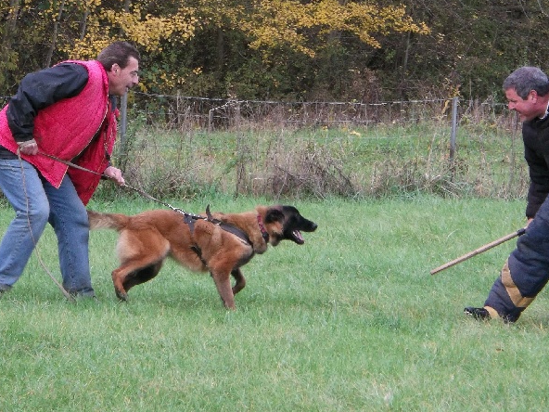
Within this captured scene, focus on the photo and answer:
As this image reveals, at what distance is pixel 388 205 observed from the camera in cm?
2467

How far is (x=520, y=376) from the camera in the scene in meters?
10.1

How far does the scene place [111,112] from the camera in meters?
14.0

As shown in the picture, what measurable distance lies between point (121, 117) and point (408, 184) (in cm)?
423

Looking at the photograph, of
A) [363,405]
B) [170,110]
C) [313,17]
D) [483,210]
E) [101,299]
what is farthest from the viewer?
[313,17]

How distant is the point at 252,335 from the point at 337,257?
6.38m

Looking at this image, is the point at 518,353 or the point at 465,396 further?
the point at 518,353

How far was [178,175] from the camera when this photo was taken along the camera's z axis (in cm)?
2558

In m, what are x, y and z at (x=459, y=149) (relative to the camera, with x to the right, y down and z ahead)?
(2.79, -0.84, 27.90)

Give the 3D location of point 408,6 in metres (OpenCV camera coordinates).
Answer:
(3.79, -5.64, 52.27)

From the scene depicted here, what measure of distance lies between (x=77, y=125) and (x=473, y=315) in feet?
10.5

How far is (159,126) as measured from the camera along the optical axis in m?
27.5

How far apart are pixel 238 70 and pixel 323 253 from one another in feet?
106

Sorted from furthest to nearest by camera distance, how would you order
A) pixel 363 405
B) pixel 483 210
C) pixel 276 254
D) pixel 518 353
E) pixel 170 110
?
pixel 170 110 > pixel 483 210 > pixel 276 254 > pixel 518 353 > pixel 363 405

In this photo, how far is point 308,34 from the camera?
164 feet

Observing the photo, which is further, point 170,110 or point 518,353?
point 170,110

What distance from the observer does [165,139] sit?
1034 inches

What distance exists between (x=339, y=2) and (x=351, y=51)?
463 centimetres

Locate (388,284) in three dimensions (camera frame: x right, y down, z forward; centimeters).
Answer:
(98, 68, 1607)

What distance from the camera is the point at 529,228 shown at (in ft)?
44.0

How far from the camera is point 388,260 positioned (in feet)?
58.9

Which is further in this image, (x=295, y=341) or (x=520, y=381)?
(x=295, y=341)

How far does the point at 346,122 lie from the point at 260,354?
1877cm
